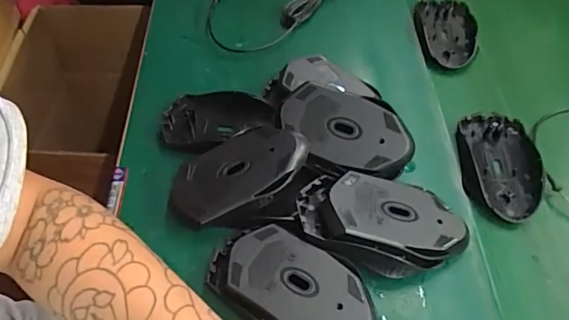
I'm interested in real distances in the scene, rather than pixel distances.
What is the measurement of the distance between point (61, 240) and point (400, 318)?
23.6cm

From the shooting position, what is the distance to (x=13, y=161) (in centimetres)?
28.2

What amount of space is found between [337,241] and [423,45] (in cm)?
28.1

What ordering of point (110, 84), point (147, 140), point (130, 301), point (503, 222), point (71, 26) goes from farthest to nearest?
point (110, 84) → point (71, 26) → point (147, 140) → point (503, 222) → point (130, 301)

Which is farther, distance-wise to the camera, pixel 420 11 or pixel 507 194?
pixel 420 11

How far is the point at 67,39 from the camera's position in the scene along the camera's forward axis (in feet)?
3.06

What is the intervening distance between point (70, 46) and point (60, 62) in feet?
0.19

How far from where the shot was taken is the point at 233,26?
1.773ft

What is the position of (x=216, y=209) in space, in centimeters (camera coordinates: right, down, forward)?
(-5.2, 3.7, 36.3)

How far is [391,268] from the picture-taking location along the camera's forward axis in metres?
0.34

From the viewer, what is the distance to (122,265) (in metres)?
0.30

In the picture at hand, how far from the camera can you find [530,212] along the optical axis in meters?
0.41

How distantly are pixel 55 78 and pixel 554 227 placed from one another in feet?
3.17

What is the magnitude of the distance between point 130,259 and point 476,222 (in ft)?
0.91

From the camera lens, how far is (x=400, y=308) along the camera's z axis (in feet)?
1.14

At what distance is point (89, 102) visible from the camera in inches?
41.13

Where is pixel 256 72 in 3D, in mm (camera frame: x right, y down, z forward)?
(-30, -92, 501)

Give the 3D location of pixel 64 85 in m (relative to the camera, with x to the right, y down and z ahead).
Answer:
(-0.468, -0.160, 1.017)

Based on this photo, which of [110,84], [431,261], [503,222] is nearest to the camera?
[431,261]

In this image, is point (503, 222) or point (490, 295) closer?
point (490, 295)

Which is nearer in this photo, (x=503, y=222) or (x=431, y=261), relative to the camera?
(x=431, y=261)

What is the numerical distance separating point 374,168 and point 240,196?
11.1 cm

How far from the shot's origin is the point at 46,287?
0.30 m
